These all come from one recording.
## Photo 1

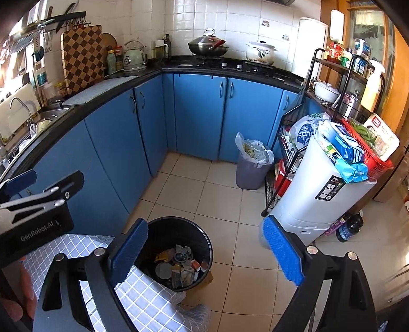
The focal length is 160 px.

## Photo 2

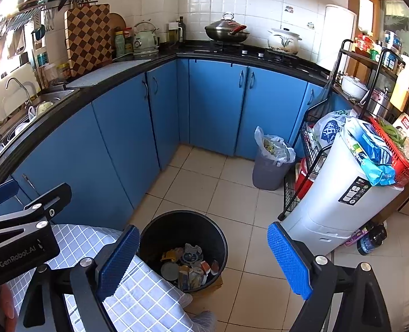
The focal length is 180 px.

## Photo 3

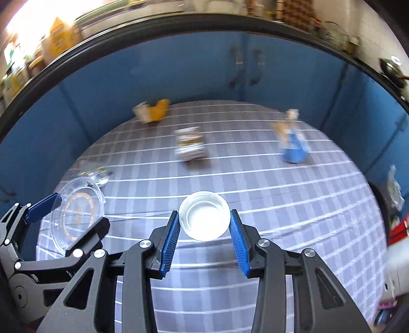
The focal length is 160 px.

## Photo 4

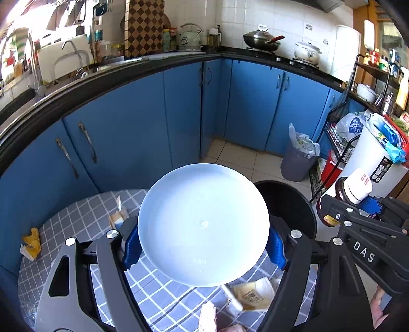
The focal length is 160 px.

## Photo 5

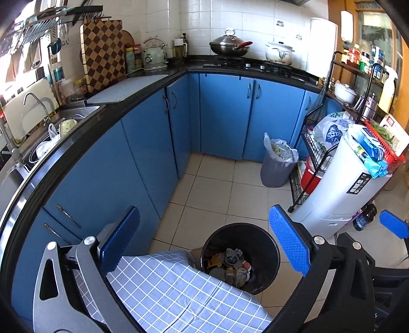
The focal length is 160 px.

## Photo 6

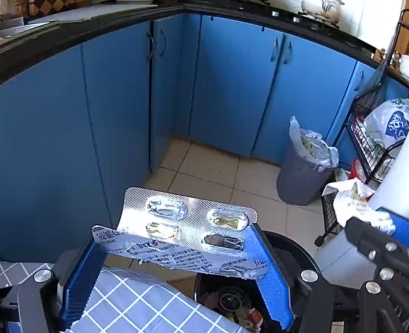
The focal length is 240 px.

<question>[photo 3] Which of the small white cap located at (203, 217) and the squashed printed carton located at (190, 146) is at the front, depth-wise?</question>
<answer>The small white cap</answer>
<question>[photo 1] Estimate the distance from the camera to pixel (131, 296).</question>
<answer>22.0 cm</answer>
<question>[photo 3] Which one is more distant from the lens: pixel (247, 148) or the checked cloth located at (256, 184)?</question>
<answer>Pixel (247, 148)</answer>
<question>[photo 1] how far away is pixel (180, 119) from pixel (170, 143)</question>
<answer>27.9 cm</answer>
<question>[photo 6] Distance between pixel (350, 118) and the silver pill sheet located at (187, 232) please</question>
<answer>114.4 cm</answer>
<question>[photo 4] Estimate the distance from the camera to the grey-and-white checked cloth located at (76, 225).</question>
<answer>19.8 cm</answer>
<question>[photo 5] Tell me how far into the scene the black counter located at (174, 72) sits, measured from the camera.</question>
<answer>81.8 cm</answer>
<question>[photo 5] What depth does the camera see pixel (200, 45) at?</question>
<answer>121.7 cm</answer>
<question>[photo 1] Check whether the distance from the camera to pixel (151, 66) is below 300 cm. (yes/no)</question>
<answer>Yes</answer>
